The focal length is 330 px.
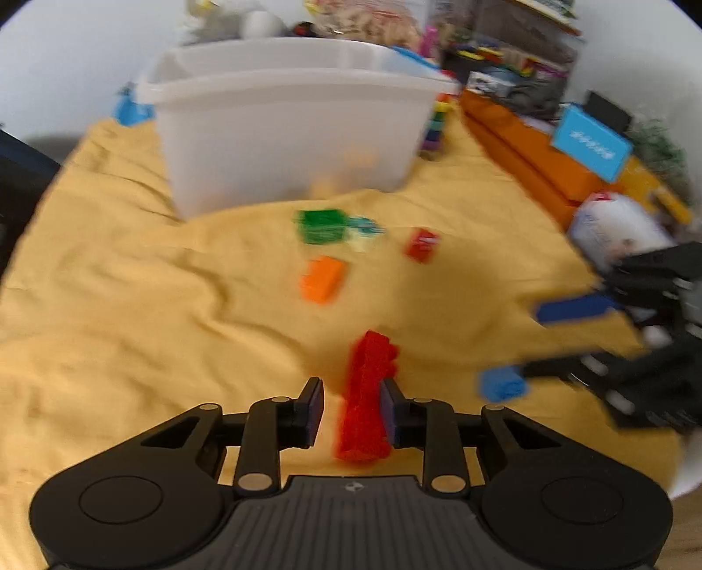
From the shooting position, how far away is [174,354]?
0.177 m

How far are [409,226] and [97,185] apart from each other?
331 mm

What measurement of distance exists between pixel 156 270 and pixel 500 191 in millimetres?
372

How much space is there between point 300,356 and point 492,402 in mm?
121

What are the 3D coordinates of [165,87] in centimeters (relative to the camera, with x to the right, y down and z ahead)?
(-11.3, -13.7, 14.1)

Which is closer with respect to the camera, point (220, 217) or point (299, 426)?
point (299, 426)

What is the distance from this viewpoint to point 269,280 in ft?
0.733

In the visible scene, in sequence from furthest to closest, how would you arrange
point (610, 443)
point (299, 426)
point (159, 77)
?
point (159, 77)
point (610, 443)
point (299, 426)

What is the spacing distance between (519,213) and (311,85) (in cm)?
26.7

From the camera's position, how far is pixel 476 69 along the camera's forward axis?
1.470 feet

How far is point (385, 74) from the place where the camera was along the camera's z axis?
7.60 inches

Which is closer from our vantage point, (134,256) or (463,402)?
(463,402)

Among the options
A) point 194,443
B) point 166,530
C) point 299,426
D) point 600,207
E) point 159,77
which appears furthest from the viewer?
point 600,207

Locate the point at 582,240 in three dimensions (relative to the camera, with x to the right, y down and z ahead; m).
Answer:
(0.295, -0.092, 0.335)

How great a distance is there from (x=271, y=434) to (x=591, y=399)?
0.785 ft

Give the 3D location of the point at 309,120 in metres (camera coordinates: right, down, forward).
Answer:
(-0.031, -0.145, 0.215)

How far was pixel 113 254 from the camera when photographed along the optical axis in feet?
0.690

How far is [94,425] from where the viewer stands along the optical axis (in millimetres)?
135

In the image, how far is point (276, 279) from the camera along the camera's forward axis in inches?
8.87

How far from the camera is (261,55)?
0.263 m

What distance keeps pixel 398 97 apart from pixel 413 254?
0.438 feet

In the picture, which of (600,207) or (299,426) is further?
(600,207)

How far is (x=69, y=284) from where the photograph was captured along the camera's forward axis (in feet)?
0.615
